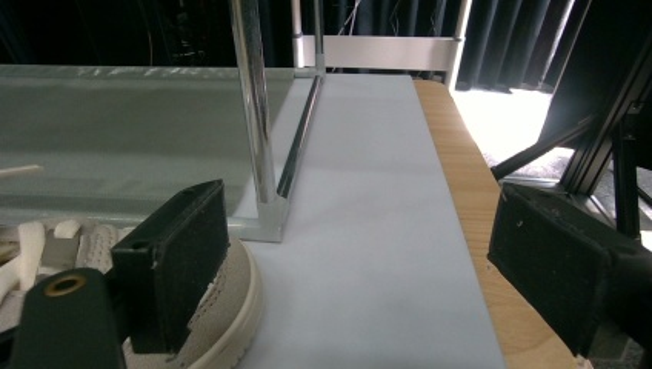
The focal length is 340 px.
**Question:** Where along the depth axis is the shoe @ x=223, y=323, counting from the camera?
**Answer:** Estimated at 11.7cm.

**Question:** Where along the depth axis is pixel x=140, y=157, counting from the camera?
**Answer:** Estimated at 24.4cm.

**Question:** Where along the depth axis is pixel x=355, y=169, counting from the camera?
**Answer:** Estimated at 23.3cm.

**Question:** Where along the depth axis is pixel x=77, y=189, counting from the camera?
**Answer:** Estimated at 21.2cm.

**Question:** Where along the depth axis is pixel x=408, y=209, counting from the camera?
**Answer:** Estimated at 19.8cm.

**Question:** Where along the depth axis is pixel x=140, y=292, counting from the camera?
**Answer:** Estimated at 6.3cm.

